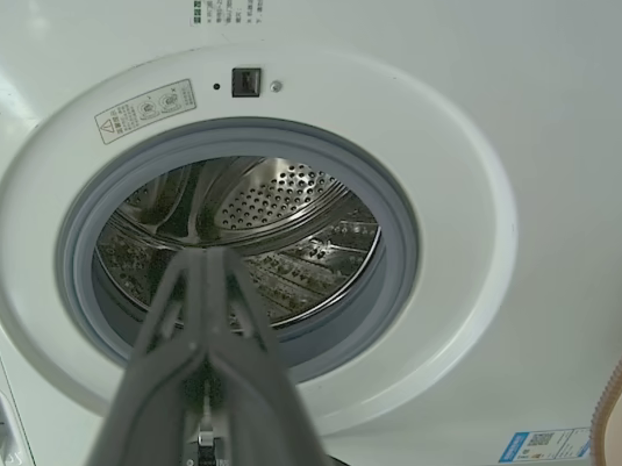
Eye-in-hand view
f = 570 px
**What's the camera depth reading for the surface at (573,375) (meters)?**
0.696

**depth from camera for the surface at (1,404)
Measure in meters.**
0.600

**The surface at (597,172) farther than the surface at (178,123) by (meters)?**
0.078

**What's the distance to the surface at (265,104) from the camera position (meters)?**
0.452

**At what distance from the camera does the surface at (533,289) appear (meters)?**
0.598

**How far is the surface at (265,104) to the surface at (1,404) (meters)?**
0.457

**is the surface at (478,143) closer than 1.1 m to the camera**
yes

